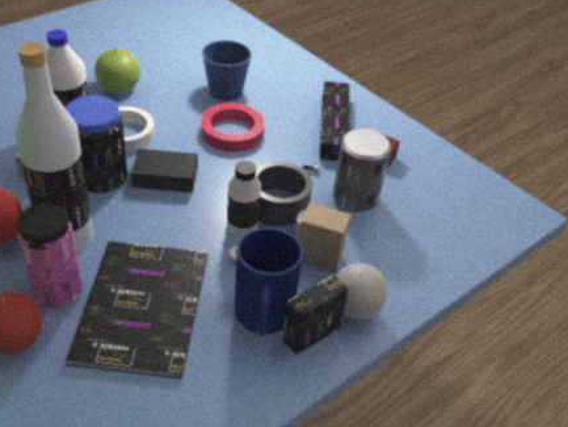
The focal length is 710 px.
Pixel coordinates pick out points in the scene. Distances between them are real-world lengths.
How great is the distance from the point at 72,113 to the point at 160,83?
33.2cm

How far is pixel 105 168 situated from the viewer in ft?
3.454

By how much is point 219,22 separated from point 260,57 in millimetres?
156

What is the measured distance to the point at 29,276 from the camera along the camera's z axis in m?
0.882

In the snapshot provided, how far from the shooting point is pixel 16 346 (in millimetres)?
826

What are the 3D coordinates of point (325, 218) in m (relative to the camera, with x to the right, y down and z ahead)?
(0.057, 0.007, 0.967)

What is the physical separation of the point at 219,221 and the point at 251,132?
0.203 meters

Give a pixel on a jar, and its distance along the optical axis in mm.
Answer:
(49, 255), 845 mm

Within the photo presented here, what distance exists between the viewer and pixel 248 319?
0.904 m

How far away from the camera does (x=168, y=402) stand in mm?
827

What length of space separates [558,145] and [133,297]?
2046 millimetres

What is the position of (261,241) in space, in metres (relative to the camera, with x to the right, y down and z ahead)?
(-0.029, 0.035, 0.907)

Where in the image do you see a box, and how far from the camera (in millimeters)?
(323, 237), 965 millimeters

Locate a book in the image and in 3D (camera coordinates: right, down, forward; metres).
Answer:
(139, 310), at (-0.188, 0.126, 0.913)

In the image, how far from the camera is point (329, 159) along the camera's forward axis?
3.913 feet

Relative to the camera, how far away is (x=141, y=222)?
1.047 metres

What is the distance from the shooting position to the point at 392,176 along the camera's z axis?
1.177 meters
